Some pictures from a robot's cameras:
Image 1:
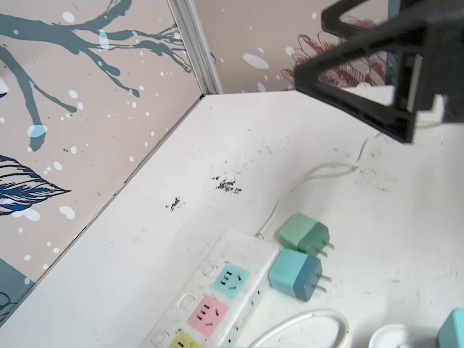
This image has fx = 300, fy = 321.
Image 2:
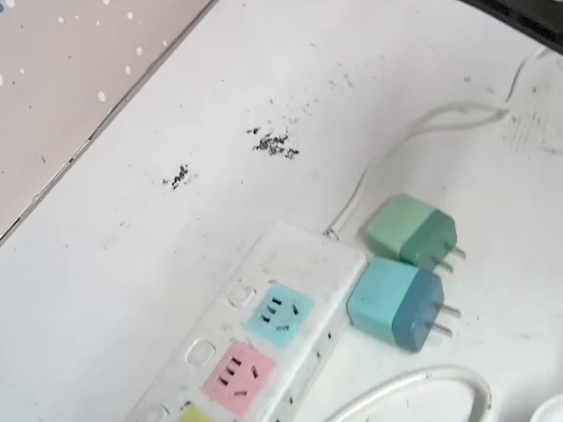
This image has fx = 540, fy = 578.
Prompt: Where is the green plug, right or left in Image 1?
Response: right

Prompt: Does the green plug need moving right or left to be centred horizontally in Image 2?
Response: left

